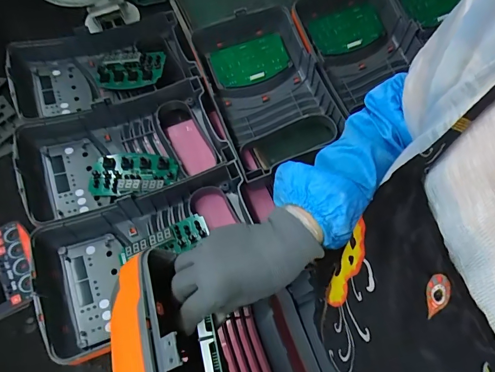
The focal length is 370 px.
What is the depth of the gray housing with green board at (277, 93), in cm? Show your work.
Edge pixels: (245, 11), (306, 161)
Physical size: about 29.0 cm
Apparent size = sqrt((306 - 245)^2 + (161 - 11)^2) = 162 px
Depth = focal length * physical size / apparent size = 370 * 29.0 / 162 = 66.2 cm
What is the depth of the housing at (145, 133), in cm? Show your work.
Edge pixels: (19, 194), (225, 135)
Physical size: about 36.7 cm
Apparent size = sqrt((225 - 19)^2 + (194 - 135)^2) = 214 px
Depth = focal length * physical size / apparent size = 370 * 36.7 / 214 = 63.5 cm
